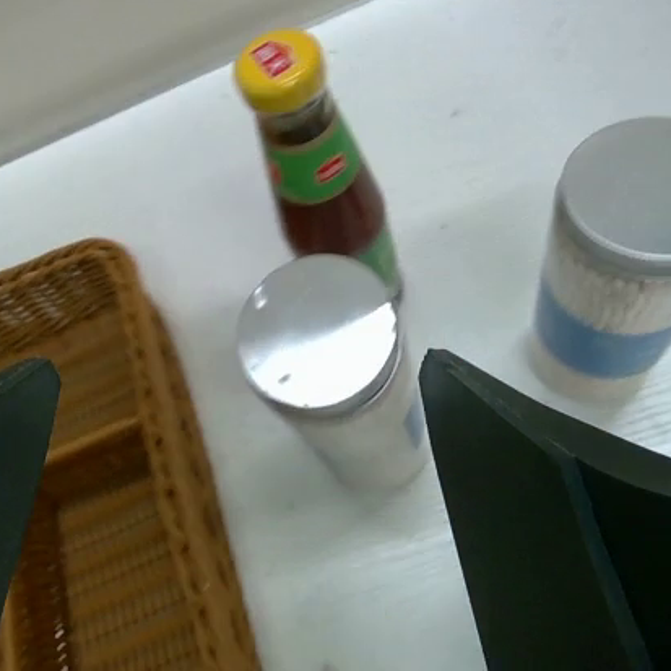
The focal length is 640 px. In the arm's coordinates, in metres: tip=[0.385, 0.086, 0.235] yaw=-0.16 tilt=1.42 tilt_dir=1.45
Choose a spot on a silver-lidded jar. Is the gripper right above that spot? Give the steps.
Silver-lidded jar: pixel (657, 195)
Where the gripper would land: (382, 531)
Offset right in the image ~ 0.122 m
Offset up in the image ~ 0.069 m
Image right, in the arm's axes = (cos(yaw), sin(yaw)) = (cos(-0.16), sin(-0.16)) = (0.987, -0.159)
Image up, in the arm's axes = (-sin(yaw), cos(yaw)) = (0.159, 0.987)
Move = offset right * image right + offset up * image up = 0.122 * (0.987, -0.159) + 0.069 * (0.159, 0.987) = (0.131, 0.049) m
Goal = tip + move = (0.385, 0.086) + (0.131, 0.049) = (0.516, 0.135) m
Length of the move = sqrt(0.131**2 + 0.049**2) = 0.140 m
Lined up (within 0.02 m)? 0.140 >= 0.02, so no
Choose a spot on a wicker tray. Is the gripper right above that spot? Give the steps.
Wicker tray: pixel (127, 580)
Where the gripper would land: (382, 531)
Offset right in the image ~ -0.137 m
Offset up in the image ~ -0.017 m
Image right, in the arm's axes = (cos(yaw), sin(yaw)) = (cos(-0.16), sin(-0.16)) = (0.987, -0.159)
Image up, in the arm's axes = (-sin(yaw), cos(yaw)) = (0.159, 0.987)
Move = offset right * image right + offset up * image up = -0.137 * (0.987, -0.159) + (-0.017) * (0.159, 0.987) = (-0.138, 0.005) m
Goal = tip + move = (0.385, 0.086) + (-0.138, 0.005) = (0.247, 0.091) m
Length of the move = sqrt((-0.138)**2 + 0.005**2) = 0.138 m
Lined up (within 0.02 m)? 0.138 >= 0.02, so no
